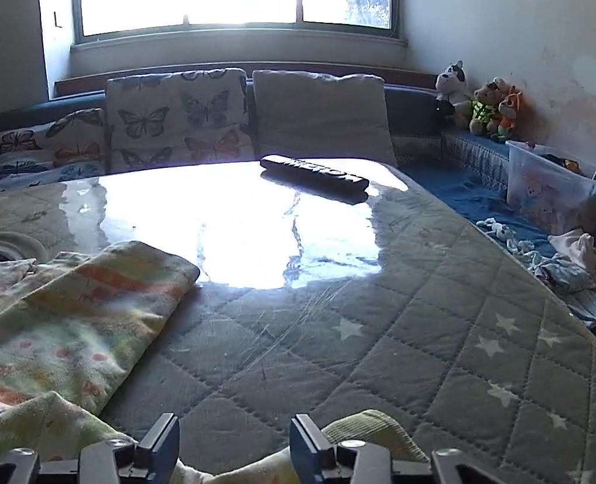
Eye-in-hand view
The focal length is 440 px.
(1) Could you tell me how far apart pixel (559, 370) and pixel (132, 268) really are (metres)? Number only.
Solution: 0.324
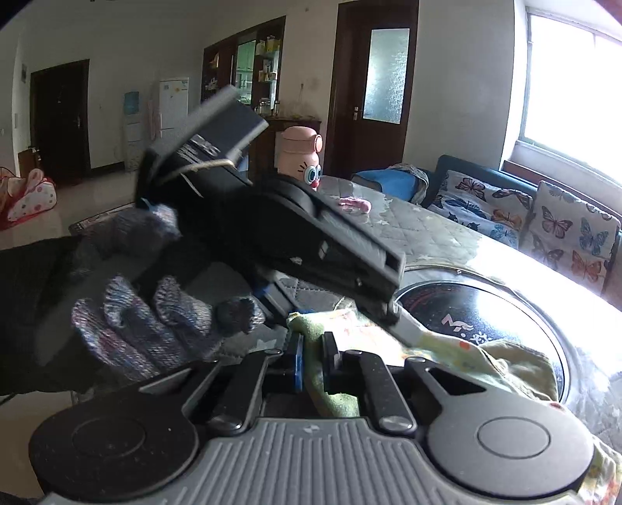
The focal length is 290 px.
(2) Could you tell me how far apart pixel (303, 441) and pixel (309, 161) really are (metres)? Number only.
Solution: 0.551
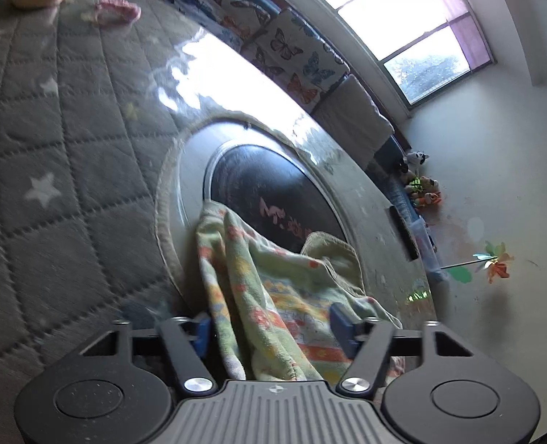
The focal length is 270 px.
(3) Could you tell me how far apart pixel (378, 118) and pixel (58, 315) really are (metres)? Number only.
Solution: 2.056
